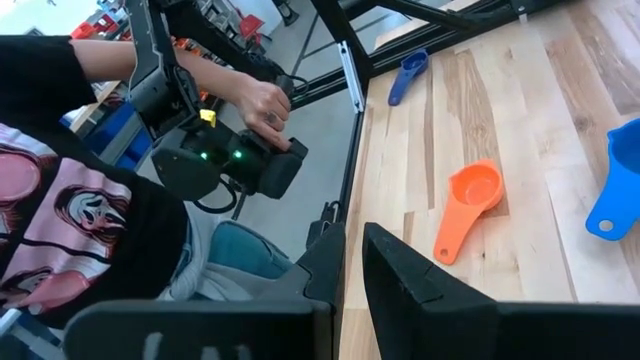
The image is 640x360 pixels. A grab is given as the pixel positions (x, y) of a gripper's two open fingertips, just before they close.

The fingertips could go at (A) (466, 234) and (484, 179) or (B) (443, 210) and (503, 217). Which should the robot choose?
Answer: B

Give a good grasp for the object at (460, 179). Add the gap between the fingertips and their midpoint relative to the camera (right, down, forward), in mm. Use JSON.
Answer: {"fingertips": [[444, 203], [511, 209]], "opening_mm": 83, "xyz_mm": [192, 31, 411]}

